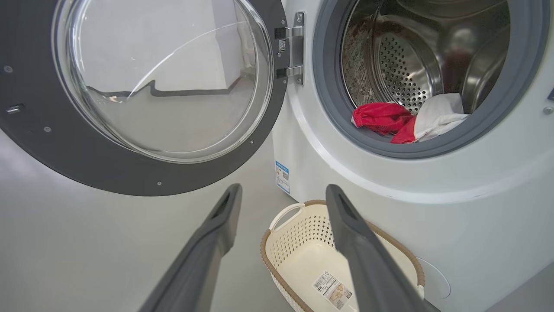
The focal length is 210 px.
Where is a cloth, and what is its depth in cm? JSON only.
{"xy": [441, 115], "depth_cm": 36.2}
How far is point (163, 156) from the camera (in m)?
0.383
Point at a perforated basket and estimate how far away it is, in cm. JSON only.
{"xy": [301, 256], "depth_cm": 57.5}
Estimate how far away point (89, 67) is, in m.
0.286
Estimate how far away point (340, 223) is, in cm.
8.3
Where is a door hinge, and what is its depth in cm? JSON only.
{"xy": [287, 33], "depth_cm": 41.6}
